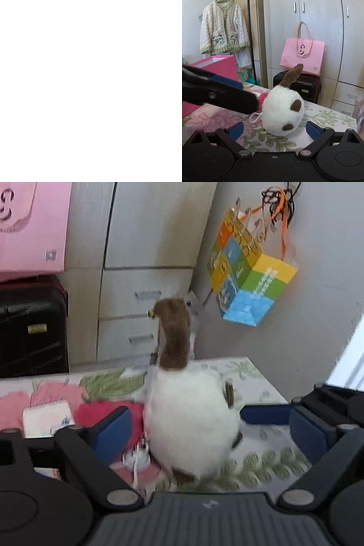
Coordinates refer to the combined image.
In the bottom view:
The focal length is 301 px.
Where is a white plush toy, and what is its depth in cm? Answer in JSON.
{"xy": [191, 423], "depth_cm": 19.2}
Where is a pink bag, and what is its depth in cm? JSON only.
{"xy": [9, 222], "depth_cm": 54.0}
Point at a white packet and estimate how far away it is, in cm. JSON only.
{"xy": [47, 420], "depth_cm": 20.2}
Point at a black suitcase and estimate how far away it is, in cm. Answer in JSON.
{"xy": [0, 330], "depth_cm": 56.8}
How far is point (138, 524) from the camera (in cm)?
4.8
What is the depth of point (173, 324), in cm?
21.8
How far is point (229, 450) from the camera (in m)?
0.207
